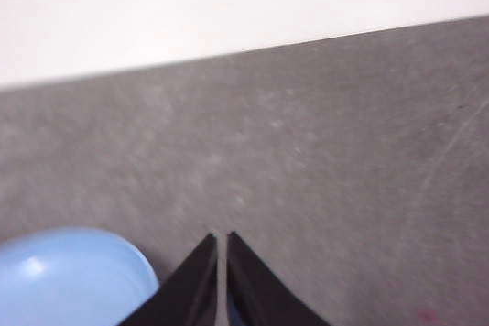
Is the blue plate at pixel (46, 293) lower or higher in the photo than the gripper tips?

In the photo, the blue plate at pixel (46, 293) appears lower than the gripper tips.

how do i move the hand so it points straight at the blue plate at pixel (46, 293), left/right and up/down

The planar move that aligns the end effector with the blue plate is 132 mm left and 144 mm down.

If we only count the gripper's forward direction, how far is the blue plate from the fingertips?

The forward offset of the blue plate from the gripper's fingertips along the approach axis is 149 mm.

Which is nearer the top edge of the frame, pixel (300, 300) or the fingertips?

The fingertips are closer to the top edge than pixel (300, 300).

